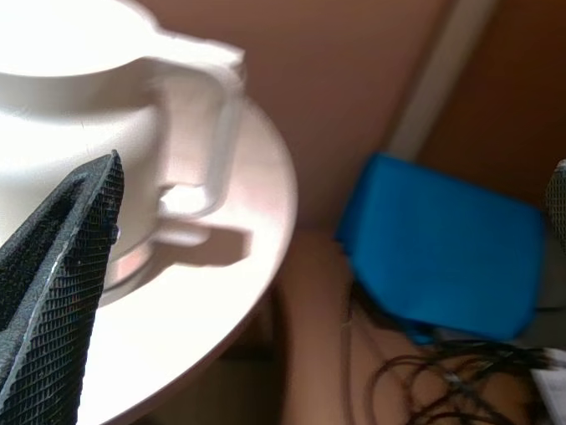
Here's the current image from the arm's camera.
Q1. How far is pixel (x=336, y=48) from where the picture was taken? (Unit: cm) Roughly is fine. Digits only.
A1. 78

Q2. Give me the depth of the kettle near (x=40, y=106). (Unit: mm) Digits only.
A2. 271

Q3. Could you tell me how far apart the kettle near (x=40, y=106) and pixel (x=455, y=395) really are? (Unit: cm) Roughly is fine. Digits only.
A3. 63

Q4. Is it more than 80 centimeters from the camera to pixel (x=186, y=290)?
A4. No

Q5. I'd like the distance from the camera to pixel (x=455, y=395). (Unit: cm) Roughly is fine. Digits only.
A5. 71

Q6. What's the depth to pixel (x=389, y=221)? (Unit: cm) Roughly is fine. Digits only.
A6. 77

